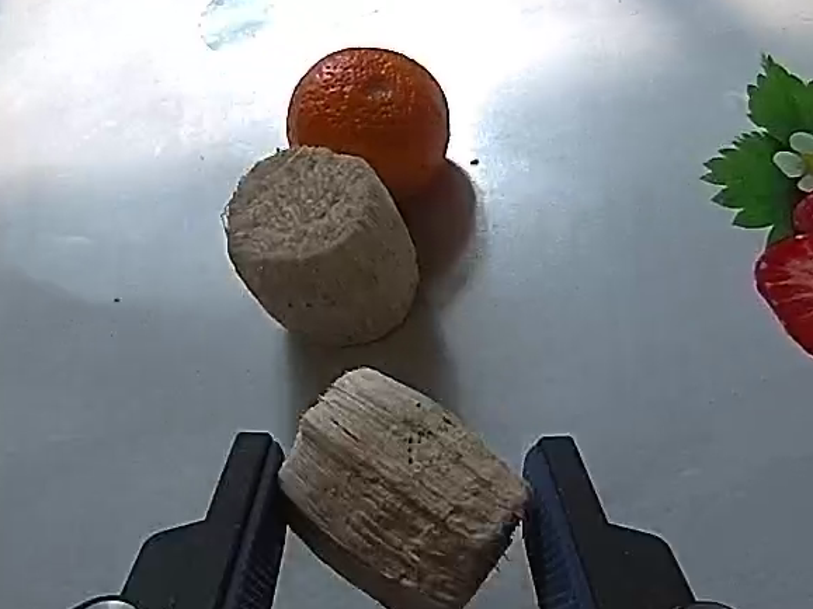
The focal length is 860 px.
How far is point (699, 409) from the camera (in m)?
0.143
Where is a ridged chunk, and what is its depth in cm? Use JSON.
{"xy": [406, 494], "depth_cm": 10.3}
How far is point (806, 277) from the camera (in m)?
0.154
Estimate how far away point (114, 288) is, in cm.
19.7
